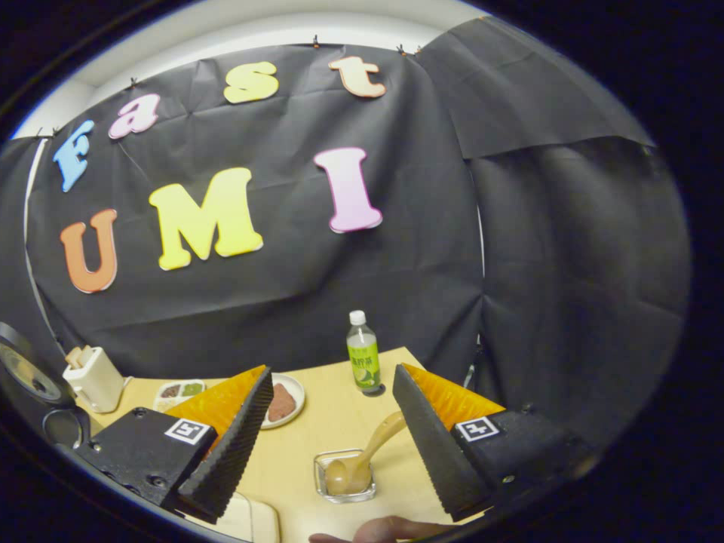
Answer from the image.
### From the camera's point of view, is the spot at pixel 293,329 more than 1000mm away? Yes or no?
No

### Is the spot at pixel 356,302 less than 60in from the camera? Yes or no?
Yes

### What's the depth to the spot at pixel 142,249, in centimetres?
Approximately 51cm

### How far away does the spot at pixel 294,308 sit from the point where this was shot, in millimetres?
Approximately 707mm

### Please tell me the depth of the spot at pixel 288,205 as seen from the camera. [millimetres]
Approximately 674mm

